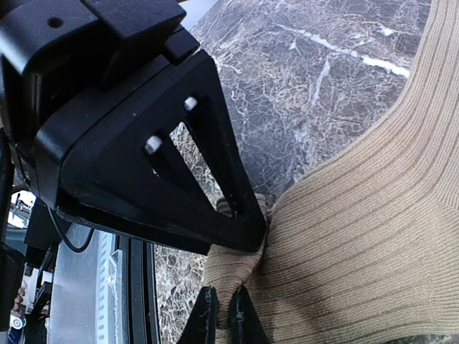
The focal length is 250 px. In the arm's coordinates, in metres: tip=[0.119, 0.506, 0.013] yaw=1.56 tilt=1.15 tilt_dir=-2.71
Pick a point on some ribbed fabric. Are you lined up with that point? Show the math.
Ribbed fabric: at (359, 266)
Going straight down, the gripper lands at: (248, 296)
Error right in the picture ≈ 0.052 m
Error up in the picture ≈ 0.006 m
Picture right, in the arm's axes = (cos(yaw), sin(yaw)) = (cos(1.56), sin(1.56)) = (0.011, 1.000)
Picture up, in the arm's axes = (-sin(yaw), cos(yaw)) = (-1.000, 0.011)
Move = error right × picture right + error up × picture up = 0.052 × (0.011, 1.000) + 0.006 × (-1.000, 0.011) = (-0.005, 0.052) m
Target = tip + move = (0.119, 0.506) + (-0.005, 0.052) = (0.114, 0.558) m
Distance to move = √((-0.005)² + 0.052²) = 0.052 m
Lined up (within 0.02 m)? 0.052 ≥ 0.02, so no
